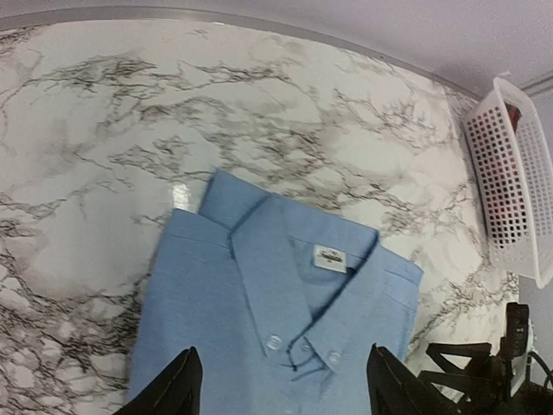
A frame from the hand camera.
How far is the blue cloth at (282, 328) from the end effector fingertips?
Around 13.2 centimeters
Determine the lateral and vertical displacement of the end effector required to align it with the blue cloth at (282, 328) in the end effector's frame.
0.1 centimeters to the left and 8.7 centimeters down
